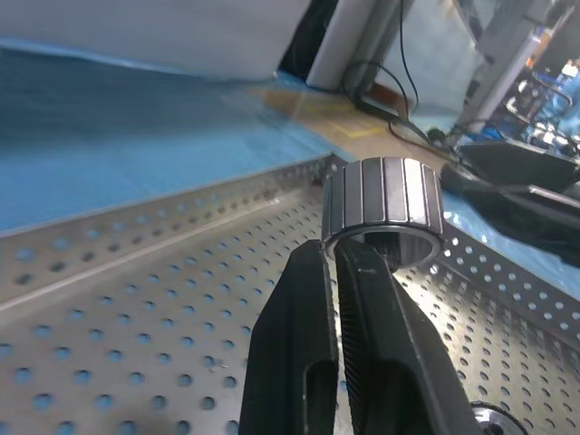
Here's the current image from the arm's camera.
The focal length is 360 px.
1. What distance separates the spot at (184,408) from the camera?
around 148 mm
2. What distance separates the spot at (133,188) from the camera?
around 256 mm
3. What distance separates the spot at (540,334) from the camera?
around 316 mm
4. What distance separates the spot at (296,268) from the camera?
around 79 mm
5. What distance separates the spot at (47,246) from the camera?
around 157 mm
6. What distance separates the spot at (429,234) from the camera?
around 96 mm
